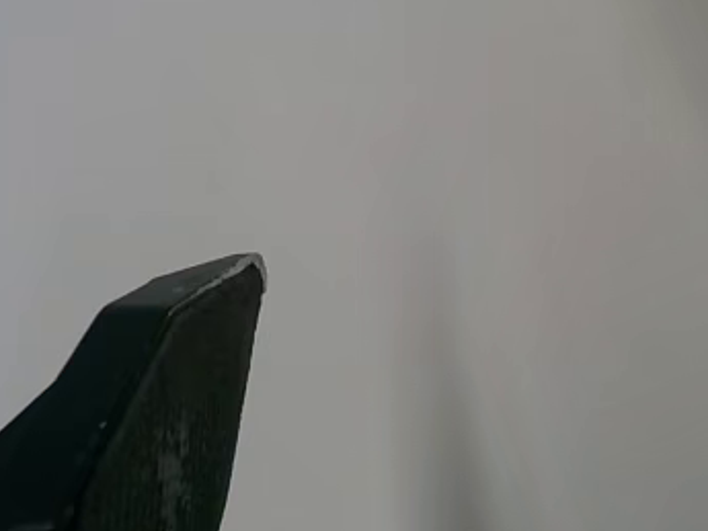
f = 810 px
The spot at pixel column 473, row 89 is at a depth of 23 cm.
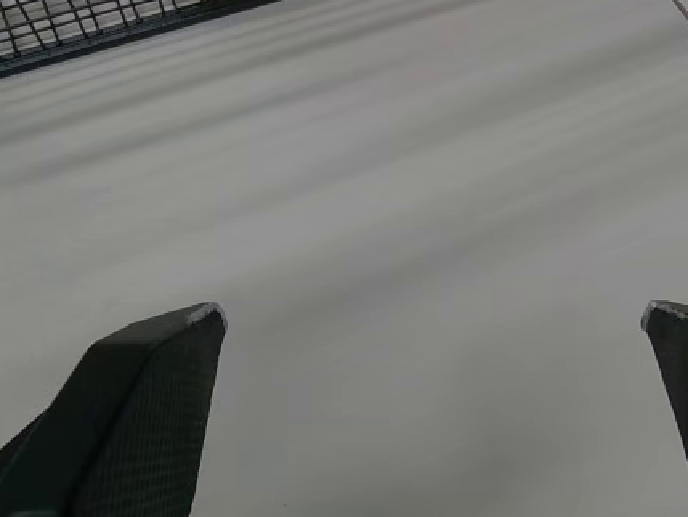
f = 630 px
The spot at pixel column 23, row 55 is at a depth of 24 cm.
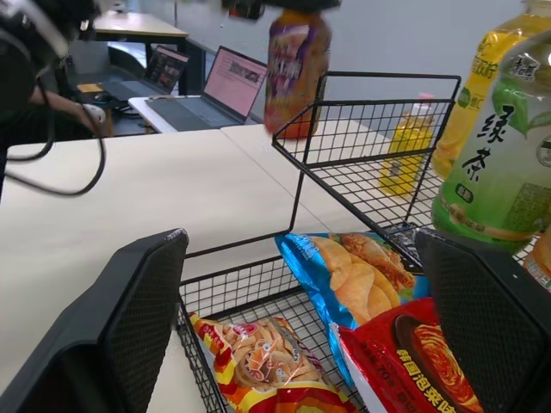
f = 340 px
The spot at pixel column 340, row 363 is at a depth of 25 cm.
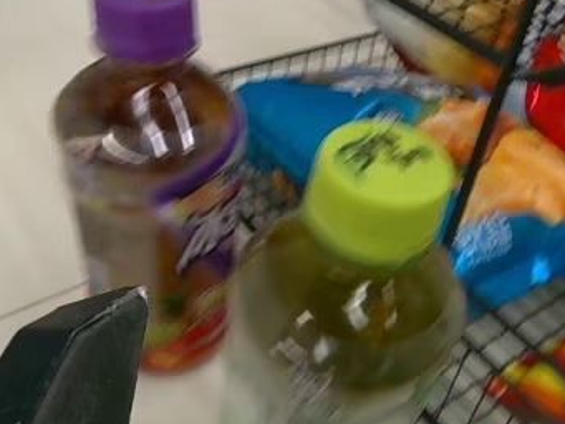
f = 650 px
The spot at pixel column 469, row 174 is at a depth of 19 cm.
